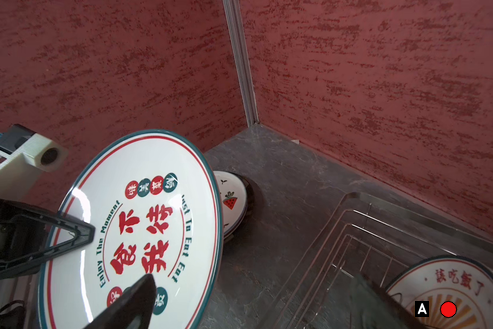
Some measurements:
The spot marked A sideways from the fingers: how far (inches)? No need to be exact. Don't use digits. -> eight inches to the right
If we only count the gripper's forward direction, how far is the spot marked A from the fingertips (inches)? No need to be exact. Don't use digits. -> two inches
